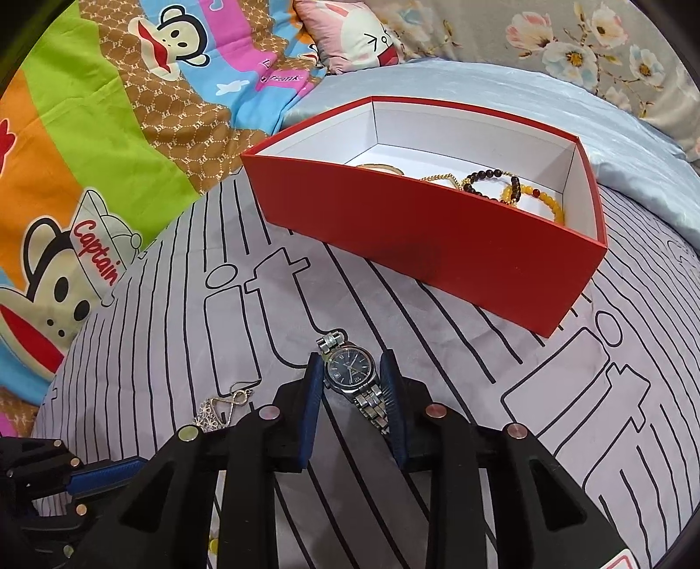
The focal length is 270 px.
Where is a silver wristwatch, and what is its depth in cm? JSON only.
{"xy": [351, 370], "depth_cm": 12.1}
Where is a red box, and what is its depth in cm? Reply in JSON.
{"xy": [511, 261], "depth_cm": 10.2}
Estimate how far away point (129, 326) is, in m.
0.168
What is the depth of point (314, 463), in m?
0.103
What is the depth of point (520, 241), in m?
0.092
